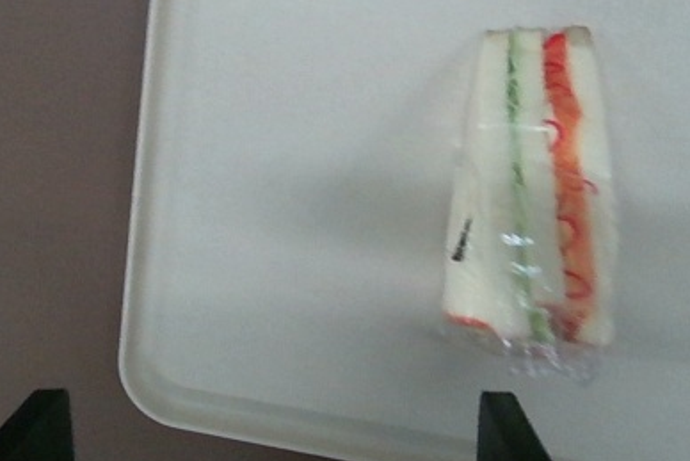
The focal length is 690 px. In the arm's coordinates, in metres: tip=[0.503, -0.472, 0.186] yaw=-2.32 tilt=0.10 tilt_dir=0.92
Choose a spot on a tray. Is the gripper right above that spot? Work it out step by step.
Tray: pixel (294, 189)
Spot straight below the gripper: (344, 218)
Gap right in the image: about -0.025 m
Gap up in the image: about 0.015 m
Image right, in the arm's axes = (cos(yaw), sin(yaw)) = (cos(-2.32), sin(-2.32)) = (-0.681, -0.732)
Image up, in the arm's axes = (-sin(yaw), cos(yaw)) = (0.732, -0.681)
Move = gap right * image right + gap up * image up = -0.025 * (-0.681, -0.732) + 0.015 * (0.732, -0.681) = (0.028, 0.008) m
Target = tip + move = (0.503, -0.472) + (0.028, 0.008) = (0.531, -0.464) m
Length of the move = sqrt(0.028^2 + 0.008^2) = 0.029 m
Lined up (within 0.02 m)? 0.029 >= 0.02, so no
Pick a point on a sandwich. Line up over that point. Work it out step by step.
Sandwich: pixel (537, 196)
Spot straight below the gripper: (344, 218)
Gap right in the image: about 0.081 m
Gap up in the image: about 0.026 m
Image right, in the arm's axes = (cos(yaw), sin(yaw)) = (cos(-2.32), sin(-2.32)) = (-0.681, -0.732)
Image up, in the arm's axes = (-sin(yaw), cos(yaw)) = (0.732, -0.681)
Move = gap right * image right + gap up * image up = 0.081 * (-0.681, -0.732) + 0.026 * (0.732, -0.681) = (-0.036, -0.077) m
Target = tip + move = (0.503, -0.472) + (-0.036, -0.077) = (0.467, -0.549) m
Length of the move = sqrt((-0.036)^2 + (-0.077)^2) = 0.085 m
Lined up before moving (within 0.02 m)? 0.085 >= 0.02, so no
